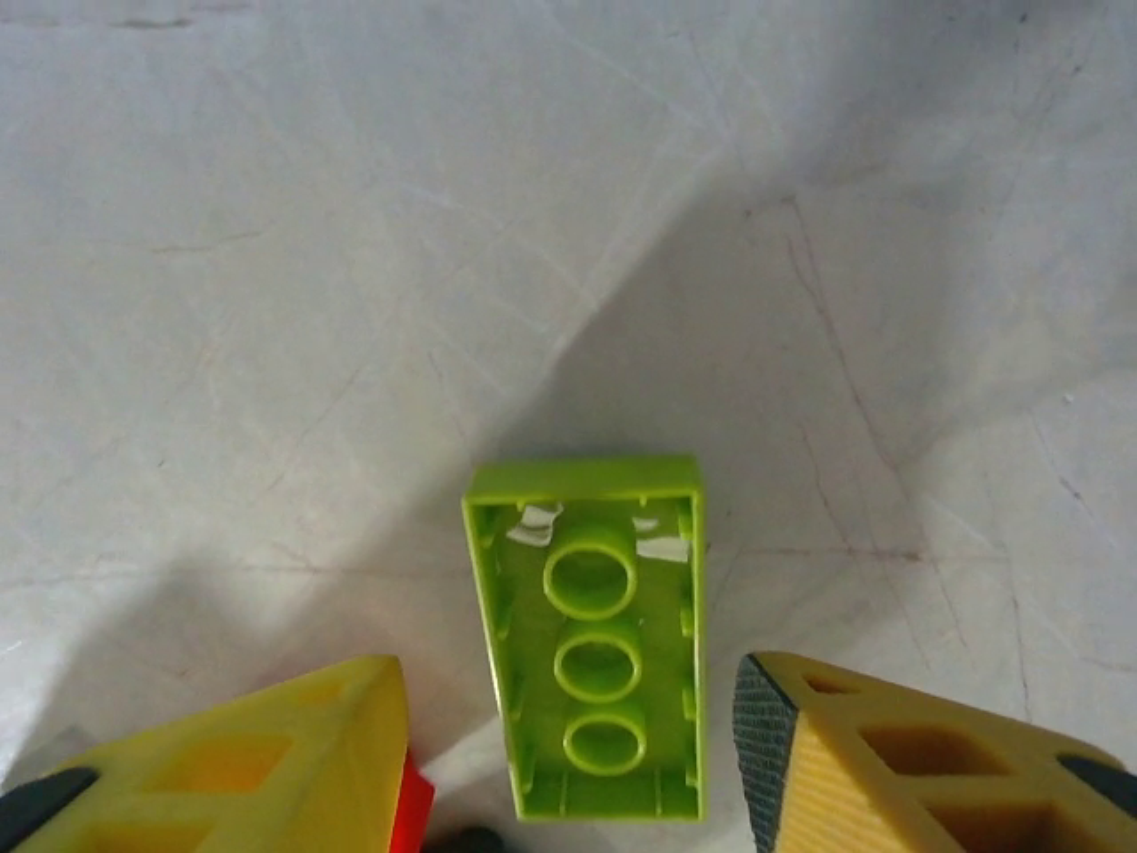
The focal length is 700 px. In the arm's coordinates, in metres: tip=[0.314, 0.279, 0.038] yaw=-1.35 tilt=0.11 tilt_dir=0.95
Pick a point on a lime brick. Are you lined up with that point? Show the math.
Lime brick: pixel (596, 667)
Where the gripper would land: (575, 644)
Gap right in the picture ≈ 0.003 m
Gap up in the picture ≈ -0.006 m
Picture right, in the arm's axes = (cos(yaw), sin(yaw)) = (cos(-1.35), sin(-1.35)) = (0.219, -0.976)
Picture up, in the arm's axes = (-sin(yaw), cos(yaw)) = (0.976, 0.219)
Move = gap right × picture right + gap up × picture up = 0.003 × (0.219, -0.976) + (-0.006) × (0.976, 0.219) = (-0.005, -0.004) m
New position = tip + move = (0.314, 0.279) + (-0.005, -0.004) = (0.309, 0.275) m
Length of the move = √((-0.005)² + (-0.004)²) = 0.006 m
Lined up (within 0.02 m)? 0.006 < 0.02, so yes
